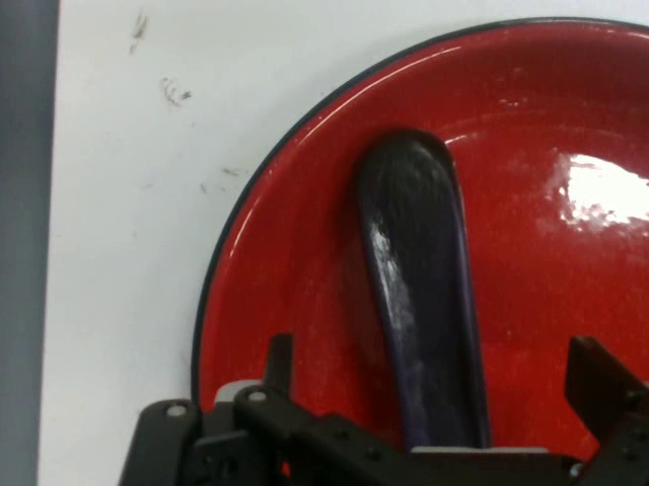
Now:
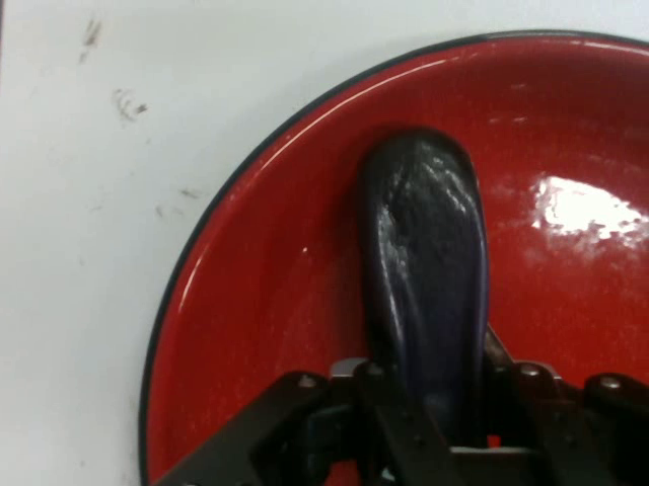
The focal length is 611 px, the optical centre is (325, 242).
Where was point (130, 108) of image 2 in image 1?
[176, 95]
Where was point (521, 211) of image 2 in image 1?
[534, 184]
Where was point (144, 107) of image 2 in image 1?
[189, 94]
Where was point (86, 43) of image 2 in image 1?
[135, 36]
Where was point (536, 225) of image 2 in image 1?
[549, 197]
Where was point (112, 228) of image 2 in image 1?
[161, 204]
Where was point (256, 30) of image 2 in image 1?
[288, 22]
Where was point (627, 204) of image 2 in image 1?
[631, 175]
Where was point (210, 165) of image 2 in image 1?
[248, 146]
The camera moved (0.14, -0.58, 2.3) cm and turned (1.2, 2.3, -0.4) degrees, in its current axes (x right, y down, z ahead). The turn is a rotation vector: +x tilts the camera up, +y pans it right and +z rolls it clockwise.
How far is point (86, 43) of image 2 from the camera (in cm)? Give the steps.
Same point in image 1: (135, 36)
Lens distortion: small
Without the rotation = (135, 36) rotated by (-1.2, -2.3, 0.4) degrees = (111, 46)
Parallax in x = 111 − 86 = 25 px
Pixels from centre = 111 − 325 = -214 px
Depth = (focal length × move right − pixels from centre × move ahead) ÷ parallax = (611 × 0.14 − (-214) × 2.3) ÷ 25 = (85.54 − (-492.2)) ÷ 25 = 577.74 ÷ 25 = 23.1 cm
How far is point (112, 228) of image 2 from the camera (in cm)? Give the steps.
Same point in image 1: (161, 204)
Lens distortion: small
Without the rotation = (161, 204) rotated by (-1.2, -2.3, 0.4) degrees = (135, 215)
Parallax in x = 135 − 112 = 23 px
Pixels from centre = 135 − 325 = -190 px
Depth = (focal length × move right − pixels from centre × move ahead) ÷ parallax = (611 × 0.14 − (-190) × 2.3) ÷ 23 = (85.54 − (-437)) ÷ 23 = 522.54 ÷ 23 = 22.7 cm
